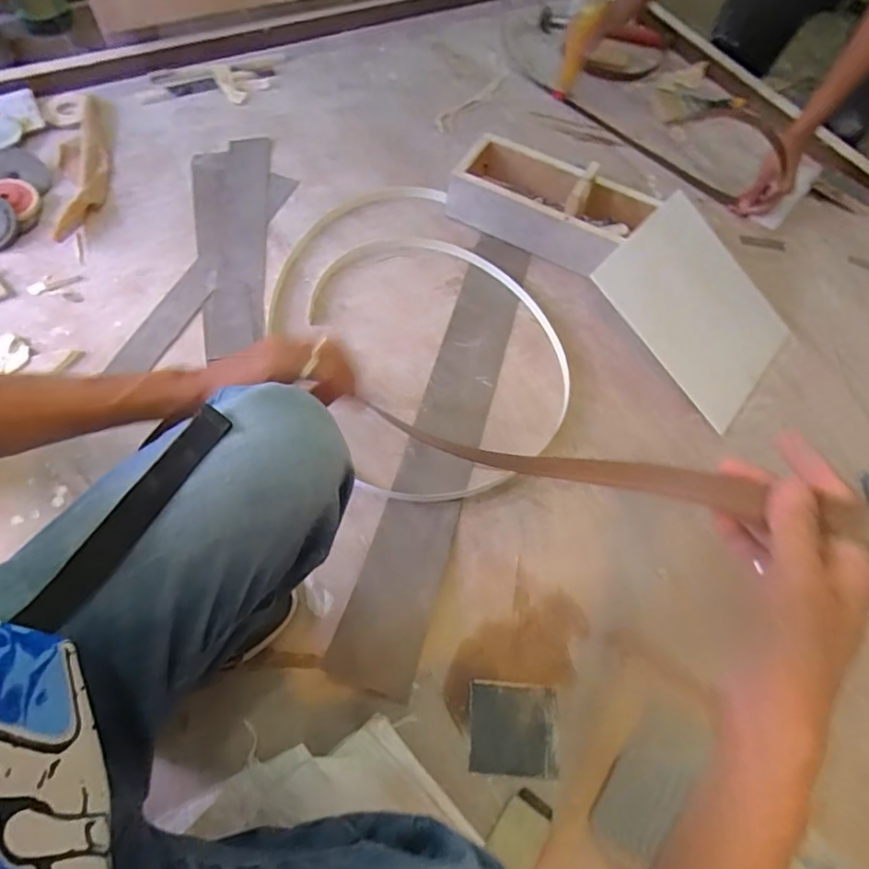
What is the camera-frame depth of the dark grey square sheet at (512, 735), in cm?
60.7
